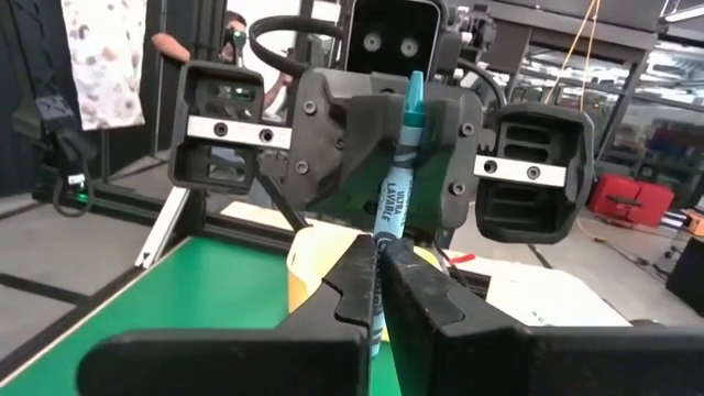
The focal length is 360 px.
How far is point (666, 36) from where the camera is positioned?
4065 mm

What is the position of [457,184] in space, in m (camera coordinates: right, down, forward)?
(0.043, -0.004, 0.141)

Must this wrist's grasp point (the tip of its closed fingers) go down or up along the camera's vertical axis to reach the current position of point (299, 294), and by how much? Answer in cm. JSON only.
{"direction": "down", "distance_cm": 9.6}

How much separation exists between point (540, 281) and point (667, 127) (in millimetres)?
5278

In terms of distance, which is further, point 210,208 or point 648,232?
point 648,232

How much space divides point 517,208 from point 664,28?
556.6 cm

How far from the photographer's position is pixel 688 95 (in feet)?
13.707

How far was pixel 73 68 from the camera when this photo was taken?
2.045 metres

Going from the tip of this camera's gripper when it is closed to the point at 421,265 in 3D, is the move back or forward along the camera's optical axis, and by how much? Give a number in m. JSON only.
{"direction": "back", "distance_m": 0.025}

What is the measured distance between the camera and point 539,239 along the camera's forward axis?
6.33 inches

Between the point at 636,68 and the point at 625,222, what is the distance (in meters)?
1.851

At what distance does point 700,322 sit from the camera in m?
2.429

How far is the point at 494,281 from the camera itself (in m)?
0.546

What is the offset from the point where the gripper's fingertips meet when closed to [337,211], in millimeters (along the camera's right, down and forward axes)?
(-15, -12, 30)

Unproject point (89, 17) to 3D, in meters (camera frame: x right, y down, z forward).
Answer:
(-1.519, -1.045, 2.071)

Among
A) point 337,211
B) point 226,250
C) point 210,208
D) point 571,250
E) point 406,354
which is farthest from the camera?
point 571,250

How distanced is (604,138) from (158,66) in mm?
5061

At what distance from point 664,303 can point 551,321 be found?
2.953 meters

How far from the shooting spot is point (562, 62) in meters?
4.273

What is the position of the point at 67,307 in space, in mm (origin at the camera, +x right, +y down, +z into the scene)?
(-315, 126, 396)

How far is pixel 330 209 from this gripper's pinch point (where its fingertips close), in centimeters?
3.7

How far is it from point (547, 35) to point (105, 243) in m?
5.005

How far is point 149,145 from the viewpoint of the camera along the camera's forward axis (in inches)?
121.32

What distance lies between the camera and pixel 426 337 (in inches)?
2.58

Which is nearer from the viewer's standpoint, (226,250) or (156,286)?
(156,286)

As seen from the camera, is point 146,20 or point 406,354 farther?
point 146,20

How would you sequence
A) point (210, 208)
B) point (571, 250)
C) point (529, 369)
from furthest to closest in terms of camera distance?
1. point (571, 250)
2. point (210, 208)
3. point (529, 369)
